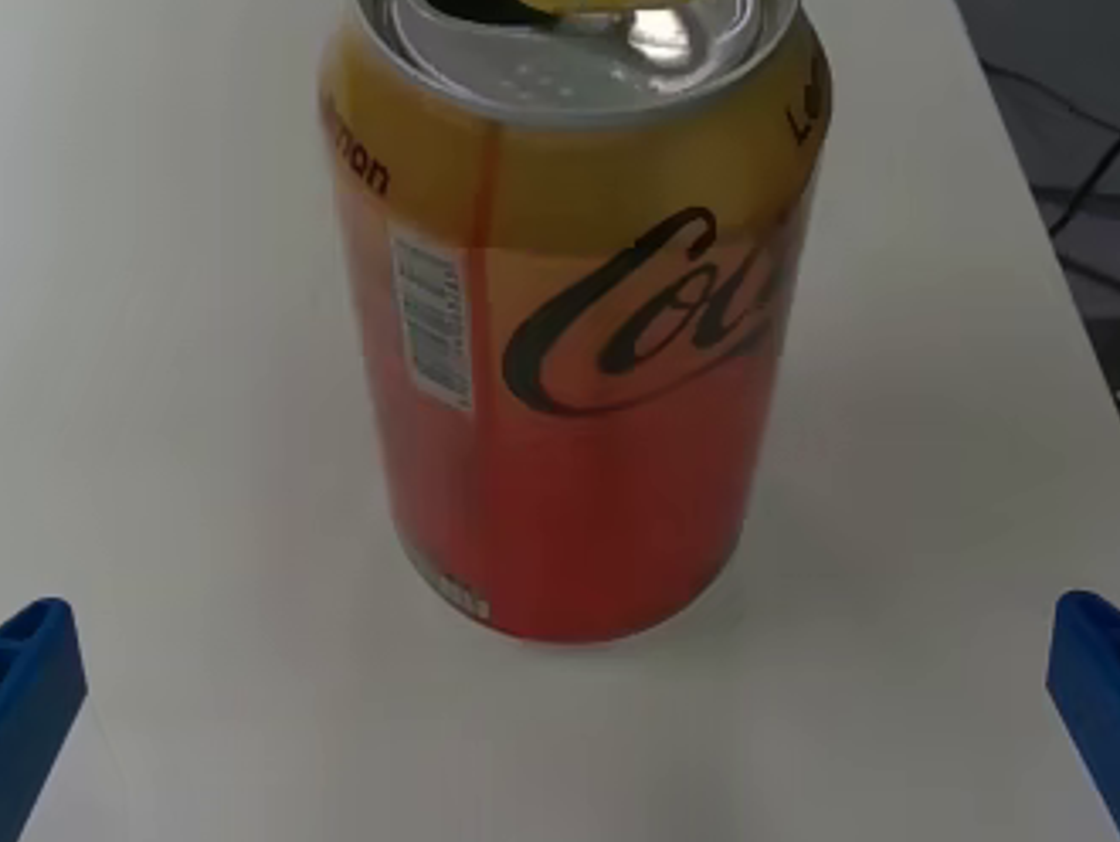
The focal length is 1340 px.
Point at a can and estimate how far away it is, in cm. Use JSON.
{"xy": [571, 161], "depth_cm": 15.0}
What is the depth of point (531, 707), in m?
0.230
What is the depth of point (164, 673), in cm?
23.4
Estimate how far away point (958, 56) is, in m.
0.350
